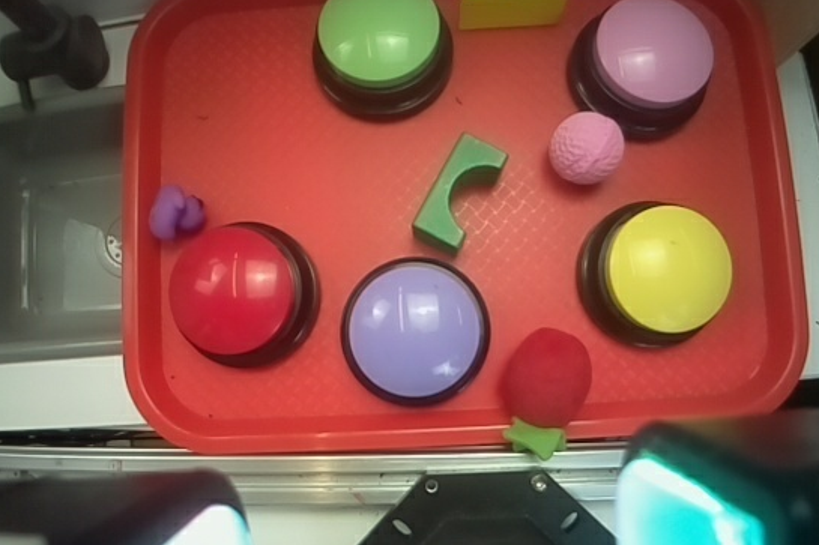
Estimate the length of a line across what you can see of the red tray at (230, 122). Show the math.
True span ≈ 41.0 cm
Opposite edges: (125, 218), (790, 184)
Span in the image = sqrt((790 - 125)^2 + (218 - 184)^2) = 666 px
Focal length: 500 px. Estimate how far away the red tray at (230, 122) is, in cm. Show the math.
Depth = focal length * true span / span in the image = 500 * 41.0 / 666 = 30.8 cm
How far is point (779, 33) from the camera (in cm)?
29.7
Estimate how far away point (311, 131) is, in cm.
30.8
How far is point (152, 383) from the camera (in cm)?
29.0
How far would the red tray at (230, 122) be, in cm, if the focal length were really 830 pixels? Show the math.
Depth = focal length * true span / span in the image = 830 * 41.0 / 666 = 51.1 cm
